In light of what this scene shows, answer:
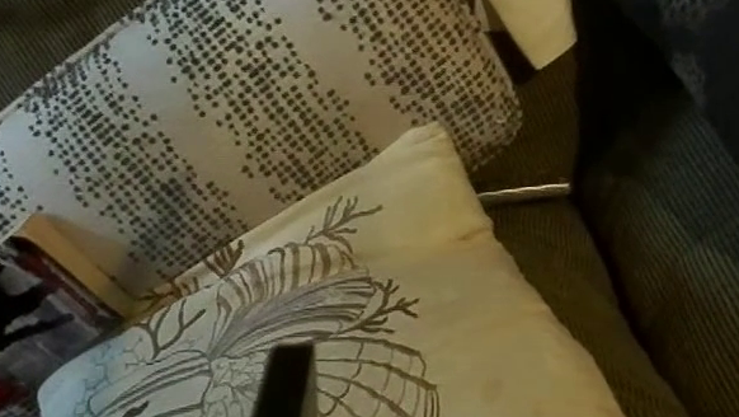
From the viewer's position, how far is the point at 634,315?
2.564 feet

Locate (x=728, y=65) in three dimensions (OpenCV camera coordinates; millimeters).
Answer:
(260, -103, 678)

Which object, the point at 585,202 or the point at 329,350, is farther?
the point at 585,202

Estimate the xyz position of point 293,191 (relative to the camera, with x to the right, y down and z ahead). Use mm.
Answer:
(-60, -13, 744)

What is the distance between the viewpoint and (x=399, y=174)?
2.402 feet

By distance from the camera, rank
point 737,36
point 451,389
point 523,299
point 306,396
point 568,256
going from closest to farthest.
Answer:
point 306,396, point 451,389, point 523,299, point 737,36, point 568,256

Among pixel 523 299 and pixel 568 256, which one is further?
pixel 568 256

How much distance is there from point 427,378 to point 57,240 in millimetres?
333

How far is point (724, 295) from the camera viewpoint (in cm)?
70.3

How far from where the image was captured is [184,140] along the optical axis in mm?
728

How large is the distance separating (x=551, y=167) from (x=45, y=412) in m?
0.50

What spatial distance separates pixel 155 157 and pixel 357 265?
18.0 cm

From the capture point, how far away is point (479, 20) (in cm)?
76.8

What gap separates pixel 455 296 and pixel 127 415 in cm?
24.5

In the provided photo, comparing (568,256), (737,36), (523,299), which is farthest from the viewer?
(568,256)

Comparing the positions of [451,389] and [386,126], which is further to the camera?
[386,126]

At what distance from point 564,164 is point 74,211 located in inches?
17.51

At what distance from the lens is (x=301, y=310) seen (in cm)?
65.0

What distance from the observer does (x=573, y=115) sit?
2.908 ft

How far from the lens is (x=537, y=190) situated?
0.88 metres

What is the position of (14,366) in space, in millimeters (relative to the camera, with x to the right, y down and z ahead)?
(-290, 130, 763)

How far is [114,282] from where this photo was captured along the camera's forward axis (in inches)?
29.80

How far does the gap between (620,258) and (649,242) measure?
36 mm
